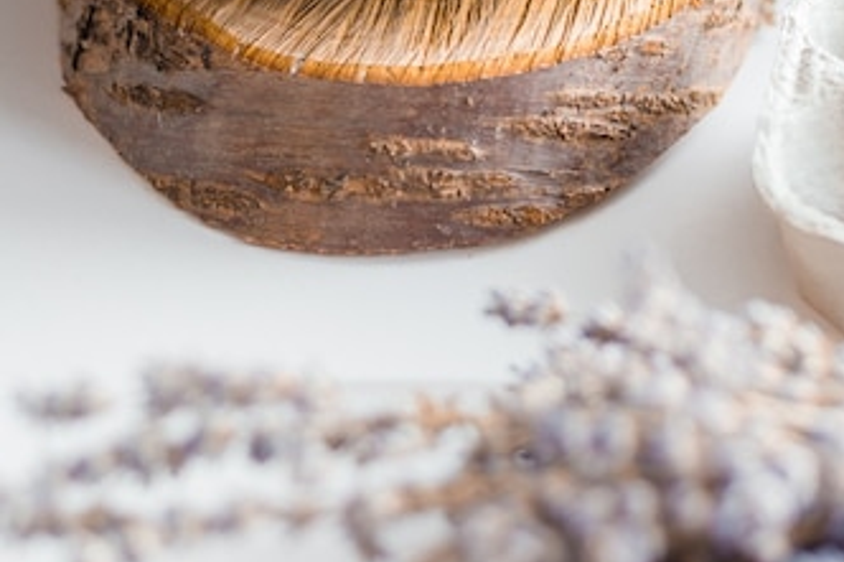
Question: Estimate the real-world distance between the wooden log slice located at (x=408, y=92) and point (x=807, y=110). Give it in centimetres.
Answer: roughly 11 centimetres

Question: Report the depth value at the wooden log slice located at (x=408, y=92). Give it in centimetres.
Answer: I'd say 85 centimetres.

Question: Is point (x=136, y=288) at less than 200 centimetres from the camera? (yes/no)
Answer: yes

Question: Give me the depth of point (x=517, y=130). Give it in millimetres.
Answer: 861 millimetres, roughly.

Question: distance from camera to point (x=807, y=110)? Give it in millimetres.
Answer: 855 millimetres from the camera.

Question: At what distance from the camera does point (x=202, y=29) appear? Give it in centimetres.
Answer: Depth: 86 centimetres.

